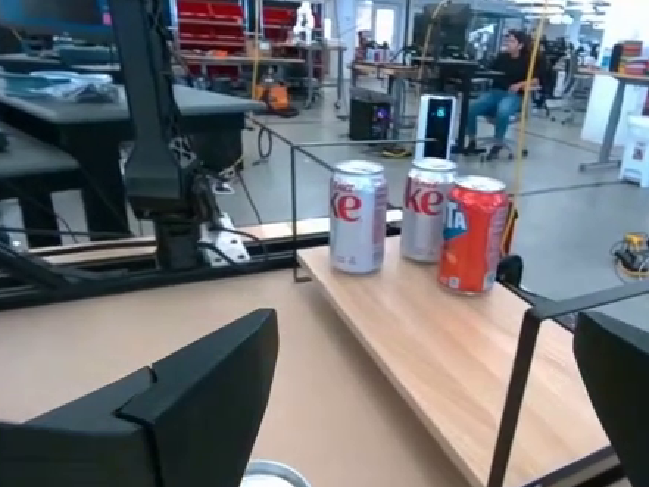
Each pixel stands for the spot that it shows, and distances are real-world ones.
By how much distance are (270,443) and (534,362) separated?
240mm

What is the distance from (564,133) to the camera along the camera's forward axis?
190.18 inches

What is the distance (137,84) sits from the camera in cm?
53.7

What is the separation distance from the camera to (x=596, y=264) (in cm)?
273.5

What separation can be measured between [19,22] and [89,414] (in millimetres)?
1463

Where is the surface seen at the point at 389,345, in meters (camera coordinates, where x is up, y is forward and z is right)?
(-0.094, 0.440, 0.061)

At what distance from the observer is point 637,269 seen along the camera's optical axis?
2598mm

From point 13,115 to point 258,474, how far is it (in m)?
1.145

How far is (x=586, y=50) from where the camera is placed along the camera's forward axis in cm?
445.0

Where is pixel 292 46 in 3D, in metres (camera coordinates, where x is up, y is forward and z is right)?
(1.922, 4.763, -0.298)

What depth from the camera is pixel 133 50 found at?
1.713 feet

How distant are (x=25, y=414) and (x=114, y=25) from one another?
0.372 m

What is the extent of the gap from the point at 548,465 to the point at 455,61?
4438 millimetres

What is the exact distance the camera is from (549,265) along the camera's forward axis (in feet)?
8.927

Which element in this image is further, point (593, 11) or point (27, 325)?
point (593, 11)

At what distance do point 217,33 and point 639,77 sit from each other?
361.8 cm

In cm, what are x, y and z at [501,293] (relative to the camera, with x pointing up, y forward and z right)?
(-5.7, 52.4, 20.1)

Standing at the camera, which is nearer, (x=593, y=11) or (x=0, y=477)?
(x=0, y=477)

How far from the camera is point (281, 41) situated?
477.5 cm

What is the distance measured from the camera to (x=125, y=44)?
1.707 feet

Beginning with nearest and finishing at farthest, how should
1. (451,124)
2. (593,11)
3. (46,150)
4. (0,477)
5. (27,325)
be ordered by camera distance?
(0,477) → (27,325) → (46,150) → (451,124) → (593,11)

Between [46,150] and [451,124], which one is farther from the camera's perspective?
[451,124]

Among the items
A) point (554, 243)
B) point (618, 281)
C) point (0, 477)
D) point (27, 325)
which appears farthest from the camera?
point (554, 243)
